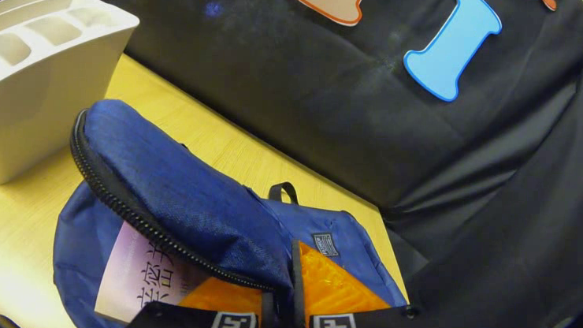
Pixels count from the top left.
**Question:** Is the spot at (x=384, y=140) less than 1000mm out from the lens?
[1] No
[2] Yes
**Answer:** [2] Yes

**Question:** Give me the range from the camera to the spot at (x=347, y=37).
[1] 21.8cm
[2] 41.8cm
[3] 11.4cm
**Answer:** [2] 41.8cm

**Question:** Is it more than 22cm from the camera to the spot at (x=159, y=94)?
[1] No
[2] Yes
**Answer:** [2] Yes

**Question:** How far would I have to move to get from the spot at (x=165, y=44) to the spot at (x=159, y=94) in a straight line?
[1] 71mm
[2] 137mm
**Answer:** [2] 137mm

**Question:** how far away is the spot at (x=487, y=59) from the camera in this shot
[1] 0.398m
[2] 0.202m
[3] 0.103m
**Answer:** [1] 0.398m

